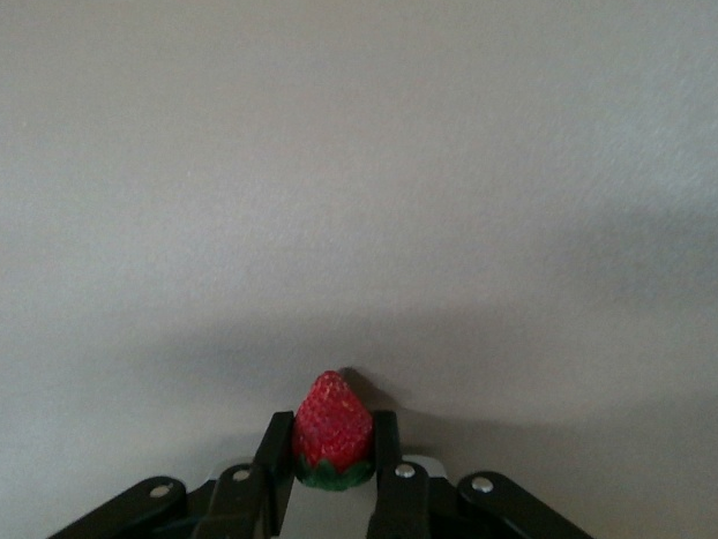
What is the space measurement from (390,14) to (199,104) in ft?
0.275

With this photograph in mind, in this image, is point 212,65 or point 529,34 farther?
point 212,65

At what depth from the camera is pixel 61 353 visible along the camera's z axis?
212 mm

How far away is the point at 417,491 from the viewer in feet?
0.353

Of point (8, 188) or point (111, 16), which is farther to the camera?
point (8, 188)

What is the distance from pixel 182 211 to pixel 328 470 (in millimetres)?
118

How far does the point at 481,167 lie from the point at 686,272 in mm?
68

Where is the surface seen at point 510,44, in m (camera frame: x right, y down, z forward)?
(0.049, -0.073, 0.144)

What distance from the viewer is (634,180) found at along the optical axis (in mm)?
133

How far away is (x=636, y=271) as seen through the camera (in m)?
0.134

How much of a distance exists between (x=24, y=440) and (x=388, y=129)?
0.231m

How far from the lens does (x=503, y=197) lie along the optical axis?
0.146 meters

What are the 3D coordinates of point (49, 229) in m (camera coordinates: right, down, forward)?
(-0.147, -0.019, 0.212)

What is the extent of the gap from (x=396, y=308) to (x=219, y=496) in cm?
8.1

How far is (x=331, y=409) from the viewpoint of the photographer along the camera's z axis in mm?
147

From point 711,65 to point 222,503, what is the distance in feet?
0.578

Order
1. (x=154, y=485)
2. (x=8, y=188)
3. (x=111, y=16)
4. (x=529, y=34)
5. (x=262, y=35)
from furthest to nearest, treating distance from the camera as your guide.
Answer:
(x=8, y=188) > (x=111, y=16) > (x=262, y=35) > (x=529, y=34) > (x=154, y=485)

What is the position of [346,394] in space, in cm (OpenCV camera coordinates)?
(-0.4, 4.3, 15.3)

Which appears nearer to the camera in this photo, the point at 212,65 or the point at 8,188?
the point at 212,65

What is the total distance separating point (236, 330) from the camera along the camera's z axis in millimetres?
181

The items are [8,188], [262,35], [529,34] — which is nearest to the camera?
[529,34]

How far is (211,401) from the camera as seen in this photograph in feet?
0.610

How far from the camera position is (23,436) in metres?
0.222
